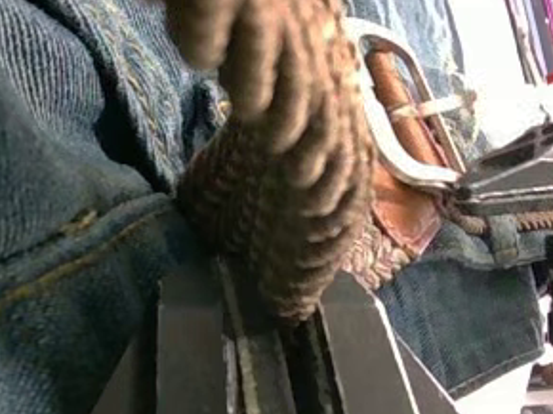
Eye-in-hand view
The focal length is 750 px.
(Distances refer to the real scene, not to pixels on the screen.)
* **point (266, 397) distance from point (323, 155):** 22 mm.
* **dist point (10, 248) to point (42, 256):** 5 mm.
* **depth reading for point (323, 155):** 62 mm.
* **sensor-to-point (107, 69) distance:** 112 mm.
* **point (10, 248) depth:** 78 mm.
* **point (39, 271) distance from point (107, 69):** 41 mm.
